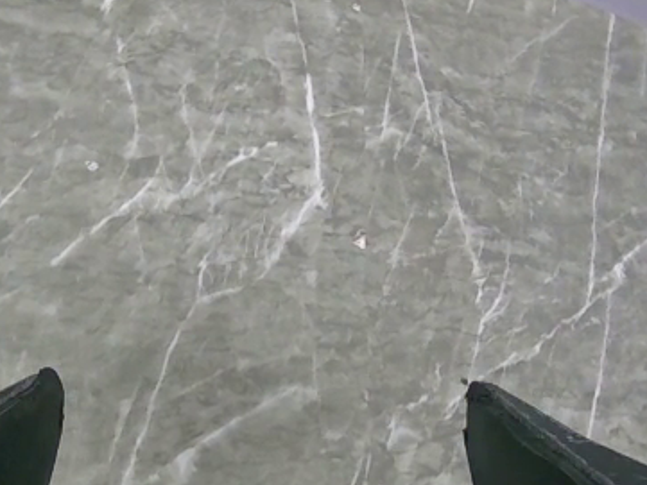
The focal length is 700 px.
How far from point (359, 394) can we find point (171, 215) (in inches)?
6.22

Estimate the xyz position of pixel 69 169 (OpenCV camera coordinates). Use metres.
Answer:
(-0.147, -0.042, 0.403)

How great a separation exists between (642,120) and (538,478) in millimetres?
623

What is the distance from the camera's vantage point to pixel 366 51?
1.769ft

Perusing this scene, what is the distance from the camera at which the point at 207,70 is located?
47.0 centimetres

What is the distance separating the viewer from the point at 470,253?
50.9 cm

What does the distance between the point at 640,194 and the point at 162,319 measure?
43.3cm

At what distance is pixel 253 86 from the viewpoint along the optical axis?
1.579ft

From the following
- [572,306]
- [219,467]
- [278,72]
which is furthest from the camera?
[572,306]

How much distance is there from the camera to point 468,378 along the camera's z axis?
0.468 meters

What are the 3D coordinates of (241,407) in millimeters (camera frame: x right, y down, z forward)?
(-47, 94, 392)

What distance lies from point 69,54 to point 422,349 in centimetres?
28.9

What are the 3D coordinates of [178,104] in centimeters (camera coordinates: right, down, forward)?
(-9.2, -8.7, 45.1)

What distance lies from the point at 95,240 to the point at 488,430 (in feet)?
1.007

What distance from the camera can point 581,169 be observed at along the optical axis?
0.595m

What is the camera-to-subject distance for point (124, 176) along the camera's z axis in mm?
416

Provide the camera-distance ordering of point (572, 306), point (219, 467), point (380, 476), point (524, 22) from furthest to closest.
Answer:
1. point (524, 22)
2. point (572, 306)
3. point (380, 476)
4. point (219, 467)

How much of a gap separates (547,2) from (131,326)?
48.7cm

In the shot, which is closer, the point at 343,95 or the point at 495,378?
the point at 495,378

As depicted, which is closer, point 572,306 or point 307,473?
point 307,473

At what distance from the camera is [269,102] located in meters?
0.483

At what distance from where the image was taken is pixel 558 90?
0.618 meters
